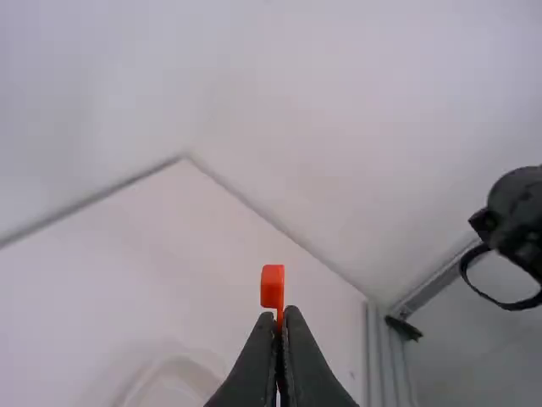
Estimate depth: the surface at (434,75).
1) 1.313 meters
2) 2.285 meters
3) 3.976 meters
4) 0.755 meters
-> 4
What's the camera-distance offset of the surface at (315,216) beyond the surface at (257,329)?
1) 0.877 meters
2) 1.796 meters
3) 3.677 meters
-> 1
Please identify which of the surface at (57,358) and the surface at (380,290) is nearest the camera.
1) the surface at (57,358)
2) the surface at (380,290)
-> 1
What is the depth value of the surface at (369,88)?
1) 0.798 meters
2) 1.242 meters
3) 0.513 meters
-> 1
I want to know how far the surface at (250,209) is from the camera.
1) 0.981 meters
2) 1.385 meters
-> 1
